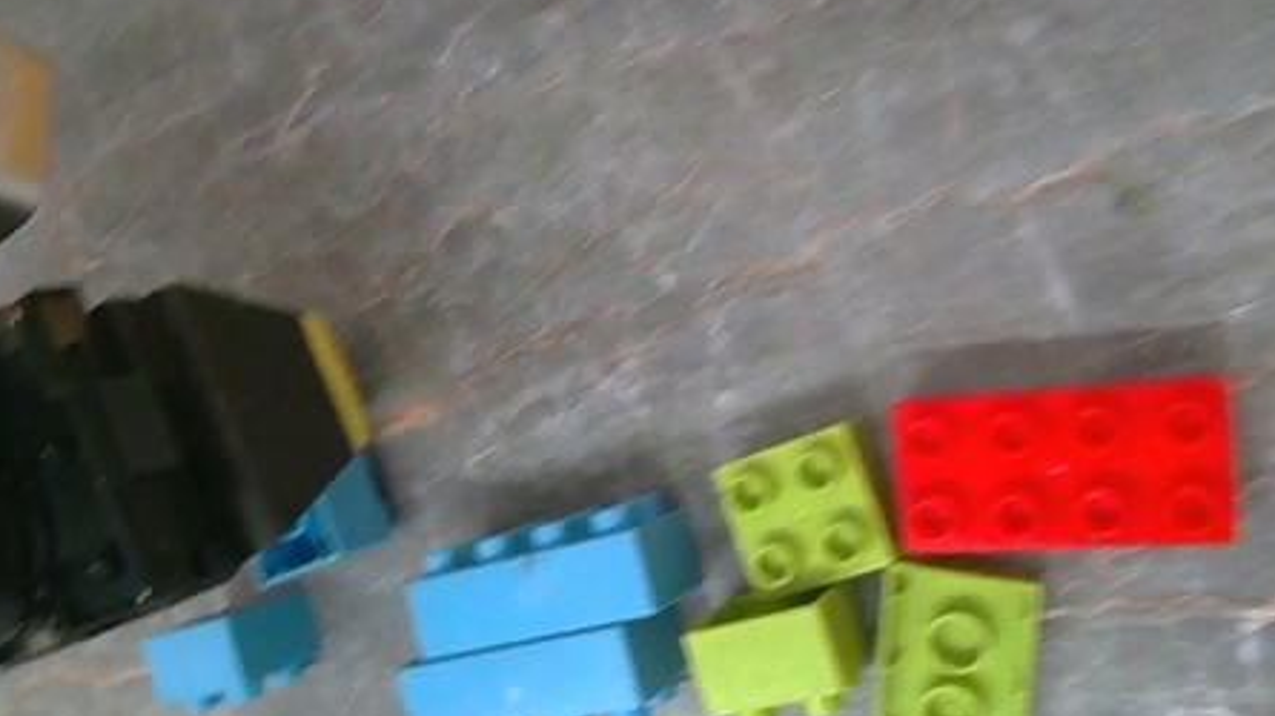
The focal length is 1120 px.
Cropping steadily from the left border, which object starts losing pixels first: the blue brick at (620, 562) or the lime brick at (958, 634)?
the blue brick
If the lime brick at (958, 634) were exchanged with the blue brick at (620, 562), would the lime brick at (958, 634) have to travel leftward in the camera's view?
yes
